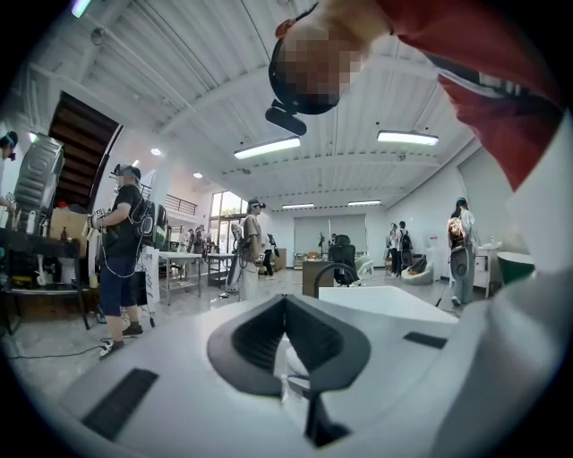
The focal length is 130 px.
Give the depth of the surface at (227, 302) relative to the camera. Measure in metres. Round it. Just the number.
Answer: 2.0
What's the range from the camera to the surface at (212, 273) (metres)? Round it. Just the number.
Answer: 2.9
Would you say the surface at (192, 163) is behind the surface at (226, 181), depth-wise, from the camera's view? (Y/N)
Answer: N.
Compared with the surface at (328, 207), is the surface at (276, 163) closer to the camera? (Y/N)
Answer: Y.
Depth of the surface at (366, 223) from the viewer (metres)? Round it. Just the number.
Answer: 4.6
